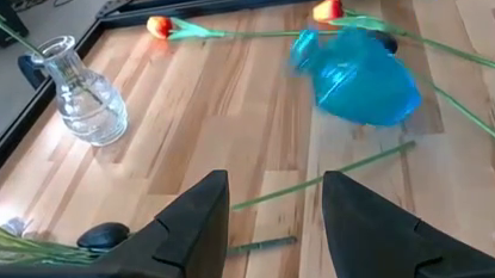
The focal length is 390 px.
The blue vase at x=365, y=88 sits 256 mm from the gripper's fingertips.
The left-right offset of the green stem at x=407, y=144 with respect to the end effector is 148 mm to the right.
Ignoring sideways offset, the green stem at x=407, y=144 is ahead of the fingertips along the gripper's pointing direction by 253 mm.
